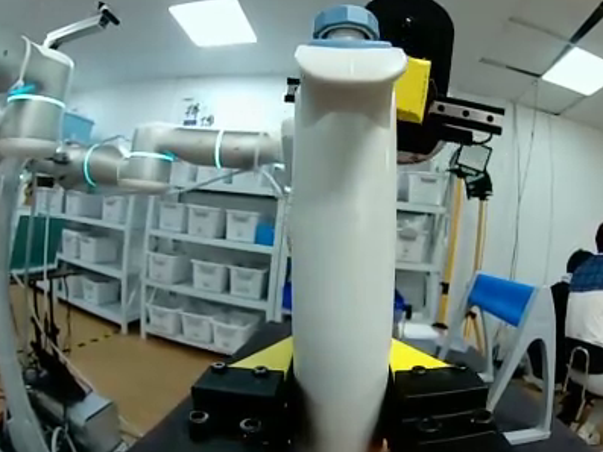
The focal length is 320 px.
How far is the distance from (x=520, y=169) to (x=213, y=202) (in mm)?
2899

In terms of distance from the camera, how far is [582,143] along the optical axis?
2372 millimetres

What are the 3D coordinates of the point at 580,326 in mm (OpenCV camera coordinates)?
(1176, 447, 931)

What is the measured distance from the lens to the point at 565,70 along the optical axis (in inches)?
67.36

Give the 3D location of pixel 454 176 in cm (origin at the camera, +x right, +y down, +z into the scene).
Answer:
(106.9, -35.1, 205.2)

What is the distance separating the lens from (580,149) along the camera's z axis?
93.49 inches

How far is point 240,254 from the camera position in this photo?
2807 mm

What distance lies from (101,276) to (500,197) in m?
4.023

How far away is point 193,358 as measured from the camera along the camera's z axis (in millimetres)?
2278

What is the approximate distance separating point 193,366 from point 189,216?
1161mm

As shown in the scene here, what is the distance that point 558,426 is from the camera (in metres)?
0.347

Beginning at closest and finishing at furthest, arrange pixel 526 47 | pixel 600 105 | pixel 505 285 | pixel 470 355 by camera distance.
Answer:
1. pixel 505 285
2. pixel 470 355
3. pixel 526 47
4. pixel 600 105

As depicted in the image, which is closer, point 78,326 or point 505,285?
point 505,285

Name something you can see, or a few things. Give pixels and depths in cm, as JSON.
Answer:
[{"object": "white pipette", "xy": [345, 249], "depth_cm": 7.7}]

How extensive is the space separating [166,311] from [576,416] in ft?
9.320

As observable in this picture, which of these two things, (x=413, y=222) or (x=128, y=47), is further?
(x=128, y=47)

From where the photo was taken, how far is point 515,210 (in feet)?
8.154

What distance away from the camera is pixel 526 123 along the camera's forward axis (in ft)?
8.219
